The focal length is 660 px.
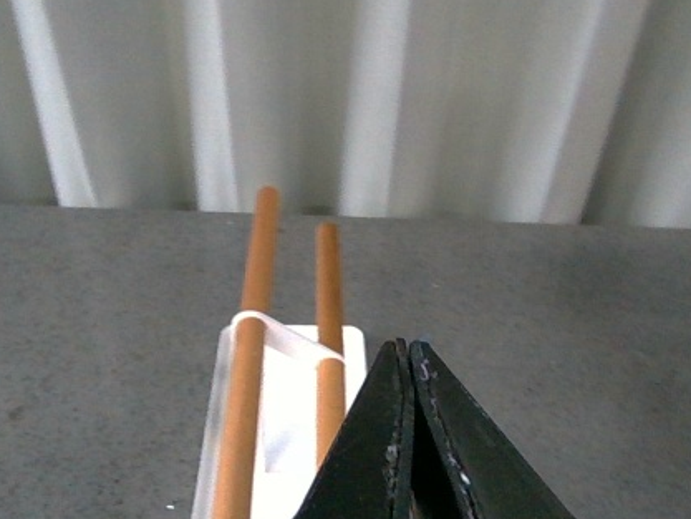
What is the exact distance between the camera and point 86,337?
50.3cm

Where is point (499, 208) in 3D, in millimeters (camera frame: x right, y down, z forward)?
(159, -53, 685)

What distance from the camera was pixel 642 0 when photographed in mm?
526

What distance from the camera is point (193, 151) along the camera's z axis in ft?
2.103

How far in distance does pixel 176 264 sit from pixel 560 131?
1.200 feet

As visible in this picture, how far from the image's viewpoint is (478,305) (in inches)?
22.09

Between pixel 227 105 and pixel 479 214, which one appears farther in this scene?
pixel 479 214

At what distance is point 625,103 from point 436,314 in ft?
0.912

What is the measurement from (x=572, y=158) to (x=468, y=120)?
0.104 m

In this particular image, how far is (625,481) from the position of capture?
1.403ft

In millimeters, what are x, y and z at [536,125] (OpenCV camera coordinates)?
(177, -125, 612)

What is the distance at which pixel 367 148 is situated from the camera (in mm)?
616

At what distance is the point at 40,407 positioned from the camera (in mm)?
446

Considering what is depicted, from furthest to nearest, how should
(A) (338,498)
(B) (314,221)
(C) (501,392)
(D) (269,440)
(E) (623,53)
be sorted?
(B) (314,221) > (E) (623,53) > (C) (501,392) > (D) (269,440) > (A) (338,498)

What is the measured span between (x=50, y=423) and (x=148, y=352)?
0.277ft

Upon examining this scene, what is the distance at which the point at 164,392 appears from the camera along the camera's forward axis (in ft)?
1.520

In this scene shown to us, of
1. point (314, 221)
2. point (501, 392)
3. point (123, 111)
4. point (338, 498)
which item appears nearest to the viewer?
point (338, 498)

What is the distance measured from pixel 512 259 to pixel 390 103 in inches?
7.30

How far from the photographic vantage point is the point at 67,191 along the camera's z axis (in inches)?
25.21

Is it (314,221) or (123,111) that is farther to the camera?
(314,221)

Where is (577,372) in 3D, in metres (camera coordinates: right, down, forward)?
(0.175, 0.085, 0.504)

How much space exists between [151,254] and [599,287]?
1.318 feet

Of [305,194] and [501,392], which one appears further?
[305,194]
